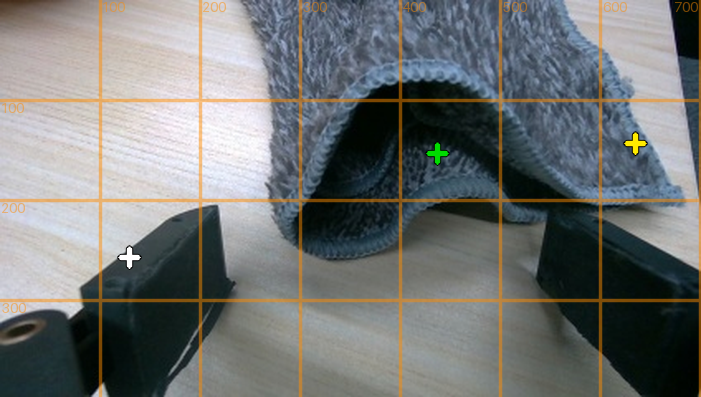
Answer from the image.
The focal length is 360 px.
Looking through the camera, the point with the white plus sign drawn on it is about 2.4 inches away.
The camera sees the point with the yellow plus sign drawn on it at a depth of 4.1 inches.
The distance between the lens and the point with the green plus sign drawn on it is 3.6 inches.
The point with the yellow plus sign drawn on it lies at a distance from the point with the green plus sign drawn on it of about 2.5 inches.
